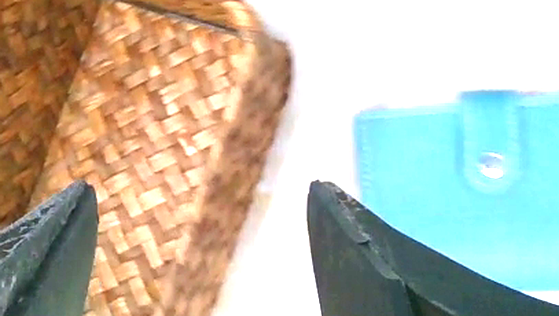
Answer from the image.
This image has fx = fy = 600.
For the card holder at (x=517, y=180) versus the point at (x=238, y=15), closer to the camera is the point at (x=238, y=15).
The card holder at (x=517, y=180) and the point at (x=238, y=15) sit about 5.0 inches from each other.
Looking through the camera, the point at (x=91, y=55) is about 11.6 inches away.
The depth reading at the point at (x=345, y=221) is 4.6 inches.
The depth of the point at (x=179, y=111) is 11.3 inches.
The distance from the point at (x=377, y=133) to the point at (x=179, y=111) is 3.8 inches.
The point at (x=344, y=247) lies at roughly 4.5 inches from the camera.
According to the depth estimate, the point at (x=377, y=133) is 10.0 inches from the camera.
